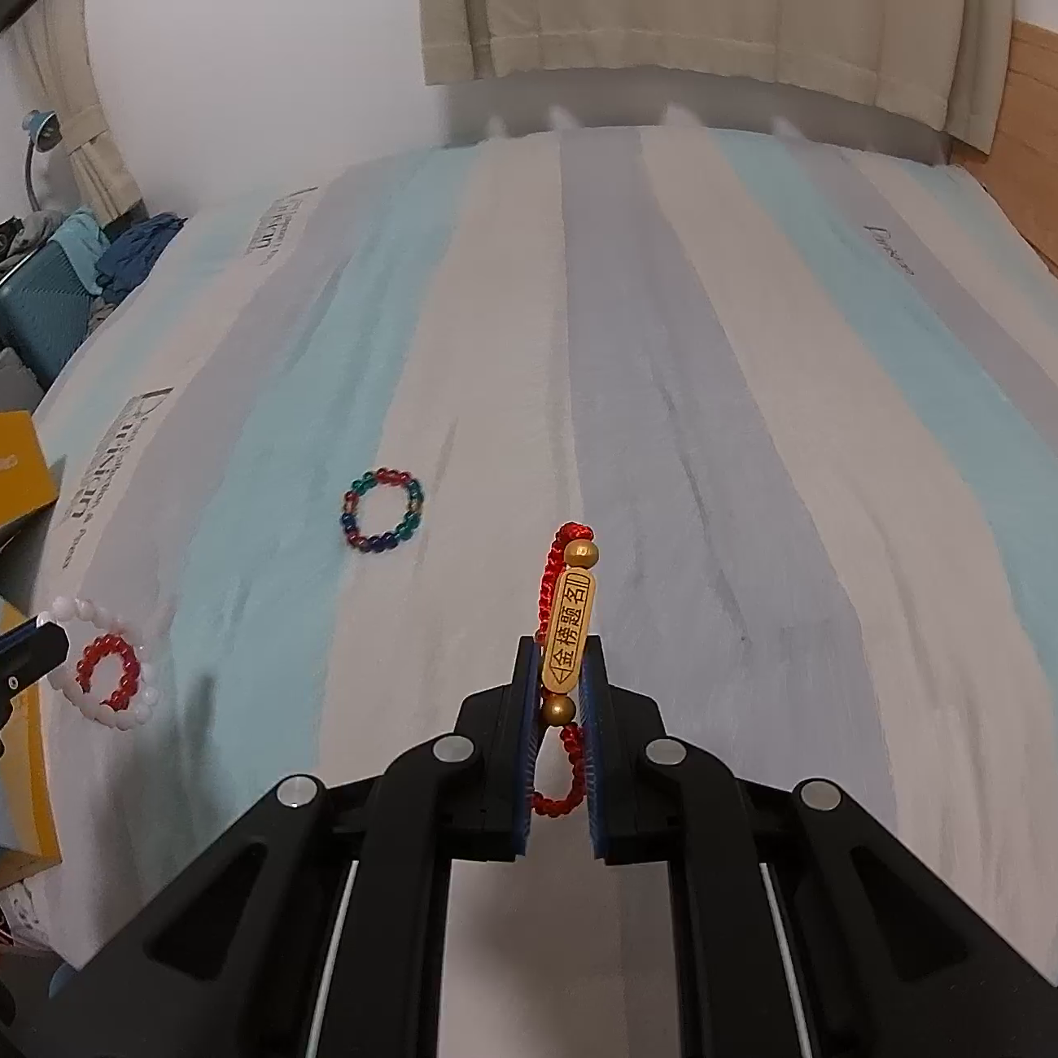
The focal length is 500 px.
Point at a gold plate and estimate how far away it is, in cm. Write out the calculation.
Position in the image: (575, 589)
Edges: (556, 692), (578, 568)
Apparent size = √((578 - 556)² + (692 - 568)²) = 126 px
True size ≈ 2.9 cm
Depth = focal length × true size / apparent size = 500 × 2.9 / 126 = 11.5 cm
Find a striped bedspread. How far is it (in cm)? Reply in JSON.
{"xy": [897, 519], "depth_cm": 27.6}
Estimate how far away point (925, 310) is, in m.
0.43
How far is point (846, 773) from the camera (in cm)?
19.8
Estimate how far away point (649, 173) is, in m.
0.64
